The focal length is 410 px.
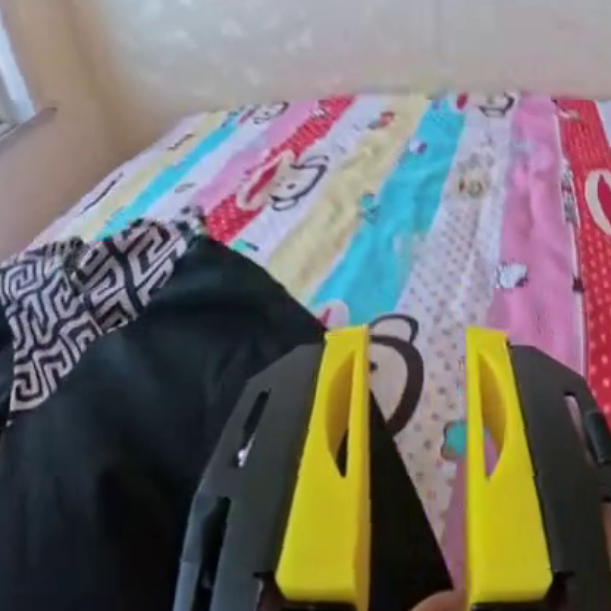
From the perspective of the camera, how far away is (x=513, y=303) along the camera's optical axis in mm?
429

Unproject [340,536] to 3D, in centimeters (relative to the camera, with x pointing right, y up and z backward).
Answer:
(0.4, -3.9, -6.3)

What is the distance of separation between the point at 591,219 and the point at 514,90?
0.610 metres

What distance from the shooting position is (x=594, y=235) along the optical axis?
1.562ft

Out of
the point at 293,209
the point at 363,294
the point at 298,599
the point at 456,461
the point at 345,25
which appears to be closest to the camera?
the point at 298,599

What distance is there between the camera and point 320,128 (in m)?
0.973

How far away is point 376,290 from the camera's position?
19.52 inches

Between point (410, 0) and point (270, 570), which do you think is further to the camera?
point (410, 0)

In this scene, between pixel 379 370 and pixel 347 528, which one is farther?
pixel 379 370

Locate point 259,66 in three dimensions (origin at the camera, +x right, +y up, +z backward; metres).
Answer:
(-0.174, 0.734, -1.189)

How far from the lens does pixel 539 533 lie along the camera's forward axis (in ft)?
0.179

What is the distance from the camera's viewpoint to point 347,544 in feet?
0.202

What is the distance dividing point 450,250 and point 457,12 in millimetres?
763

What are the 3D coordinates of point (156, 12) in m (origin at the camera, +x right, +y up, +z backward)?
(-0.546, 0.964, -1.176)

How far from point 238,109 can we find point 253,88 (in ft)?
0.286

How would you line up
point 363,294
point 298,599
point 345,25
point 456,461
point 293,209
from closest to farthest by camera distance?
point 298,599
point 456,461
point 363,294
point 293,209
point 345,25

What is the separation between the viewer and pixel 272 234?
66.2 centimetres

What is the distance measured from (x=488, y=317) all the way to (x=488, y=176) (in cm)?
35.4

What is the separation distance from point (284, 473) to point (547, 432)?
55mm

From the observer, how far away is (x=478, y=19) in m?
0.841

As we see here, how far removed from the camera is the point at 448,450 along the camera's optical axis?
1.068 feet

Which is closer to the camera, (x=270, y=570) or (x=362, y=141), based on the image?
(x=270, y=570)

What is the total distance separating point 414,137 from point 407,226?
13.51 inches
